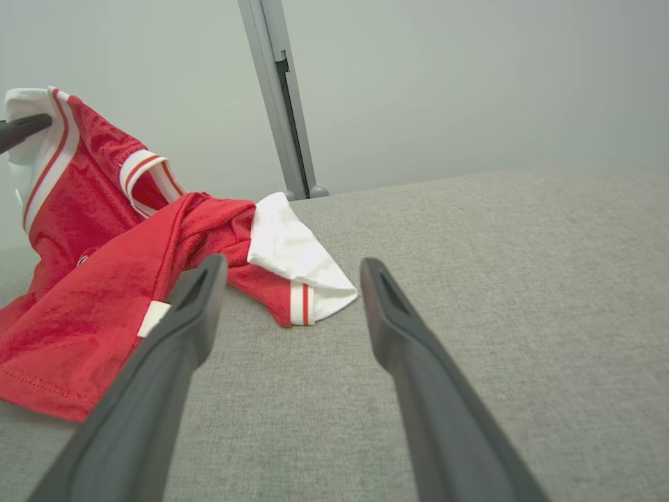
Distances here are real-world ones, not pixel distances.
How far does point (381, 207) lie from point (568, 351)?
0.693 ft

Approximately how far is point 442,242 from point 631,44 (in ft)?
1.78

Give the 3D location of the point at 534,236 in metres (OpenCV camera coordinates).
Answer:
(0.160, -0.012, 0.289)

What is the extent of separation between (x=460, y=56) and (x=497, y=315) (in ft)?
1.64

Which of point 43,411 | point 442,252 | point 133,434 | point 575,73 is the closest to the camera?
point 133,434

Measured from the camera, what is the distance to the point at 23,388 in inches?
7.09

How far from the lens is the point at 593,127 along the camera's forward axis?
0.62 m

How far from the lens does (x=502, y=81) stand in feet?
1.92

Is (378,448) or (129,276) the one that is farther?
(129,276)

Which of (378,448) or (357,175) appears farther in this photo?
(357,175)

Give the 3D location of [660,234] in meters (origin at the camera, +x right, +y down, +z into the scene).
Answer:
(0.248, -0.013, 0.276)

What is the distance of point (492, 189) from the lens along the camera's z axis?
0.37 metres

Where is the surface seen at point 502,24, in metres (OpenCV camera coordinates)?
(0.258, -0.350, 0.538)

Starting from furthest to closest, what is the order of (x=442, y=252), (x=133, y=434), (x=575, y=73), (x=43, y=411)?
1. (x=575, y=73)
2. (x=442, y=252)
3. (x=43, y=411)
4. (x=133, y=434)

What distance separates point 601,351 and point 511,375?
5.3 cm

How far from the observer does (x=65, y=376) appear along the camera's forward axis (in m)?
0.19

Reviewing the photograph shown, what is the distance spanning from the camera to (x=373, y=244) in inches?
12.16

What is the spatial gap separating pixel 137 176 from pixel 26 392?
0.527 ft

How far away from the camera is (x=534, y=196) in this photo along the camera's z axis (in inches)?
13.49

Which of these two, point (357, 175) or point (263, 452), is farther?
point (357, 175)

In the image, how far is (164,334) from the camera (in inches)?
2.90

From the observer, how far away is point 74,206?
0.855ft

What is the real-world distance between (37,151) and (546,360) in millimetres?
390
